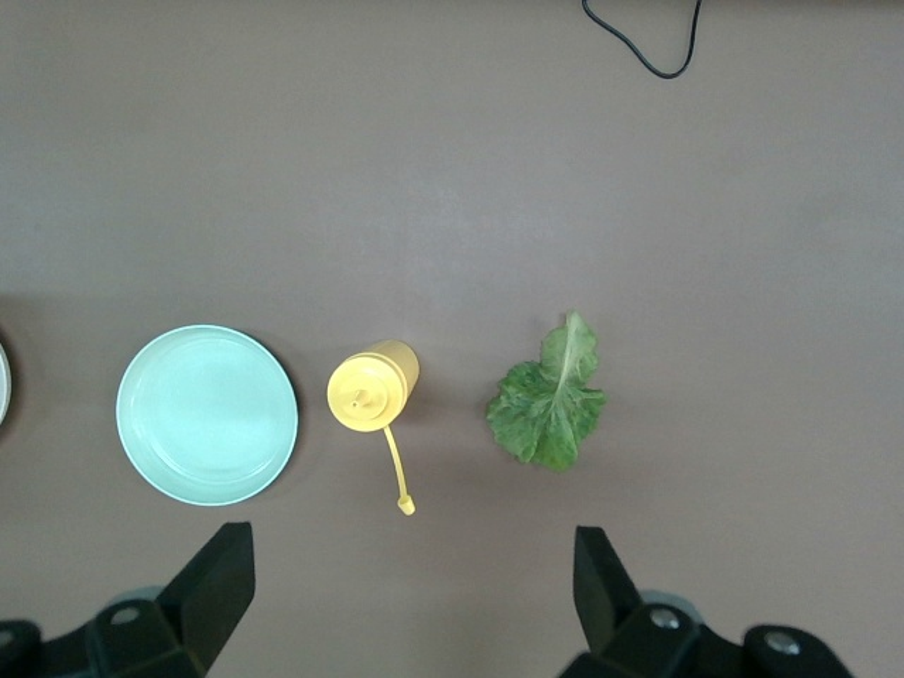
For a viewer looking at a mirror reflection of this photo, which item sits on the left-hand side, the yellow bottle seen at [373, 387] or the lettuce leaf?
the lettuce leaf
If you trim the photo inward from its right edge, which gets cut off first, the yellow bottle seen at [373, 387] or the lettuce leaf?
the lettuce leaf
